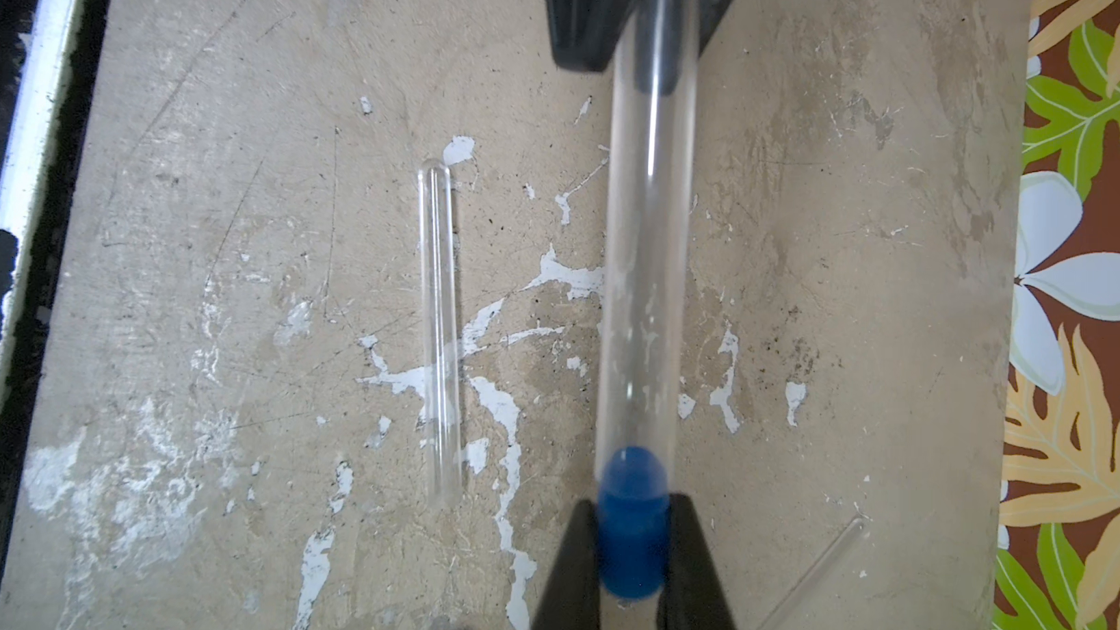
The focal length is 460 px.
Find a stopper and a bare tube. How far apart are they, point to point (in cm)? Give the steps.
Stopper: pixel (630, 516), depth ≈ 8.2 cm
Bare tube: pixel (438, 331), depth ≈ 21.8 cm
Offset in the image plane ≈ 8.9 cm
Depth offset = 21.8 − 8.2 = 13.6 cm
Distance = √(offset in the image plane² + depth offset²) = √(8.9² + 13.6²) = 16.3 cm
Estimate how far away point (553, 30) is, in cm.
8.2
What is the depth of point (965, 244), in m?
0.447
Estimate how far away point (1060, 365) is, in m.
0.483
